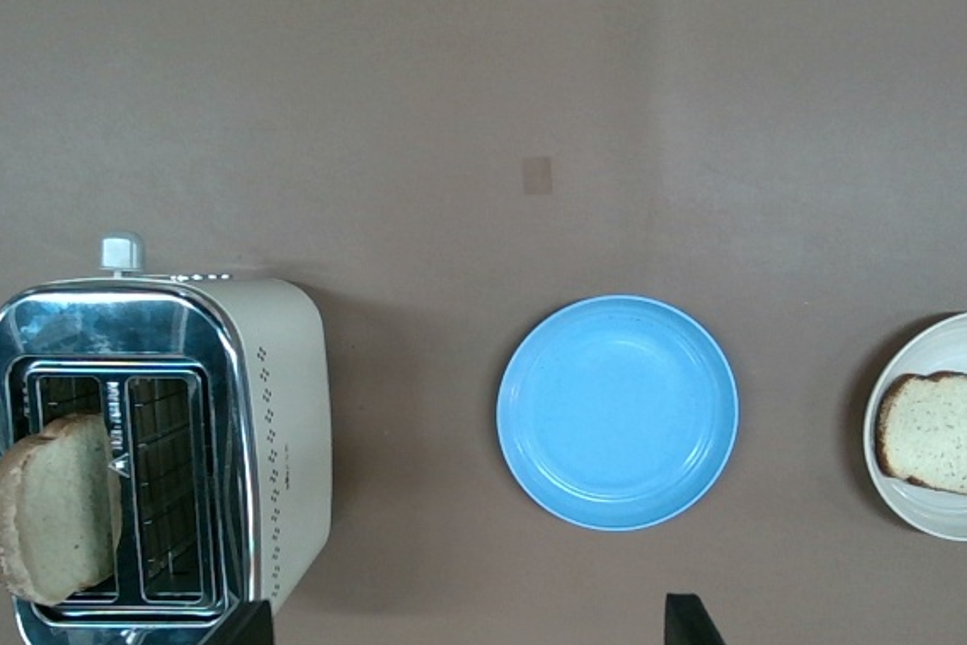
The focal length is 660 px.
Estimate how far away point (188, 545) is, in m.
0.42
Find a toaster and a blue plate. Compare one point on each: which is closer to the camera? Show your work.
Toaster: pixel (200, 367), depth ≈ 37.8 cm
Blue plate: pixel (618, 393), depth ≈ 55.5 cm
Comparison: 37.8 < 55.5
Answer: toaster
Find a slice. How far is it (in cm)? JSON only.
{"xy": [959, 432], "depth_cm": 54.8}
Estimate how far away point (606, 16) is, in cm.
52.0
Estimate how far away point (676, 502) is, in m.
0.56
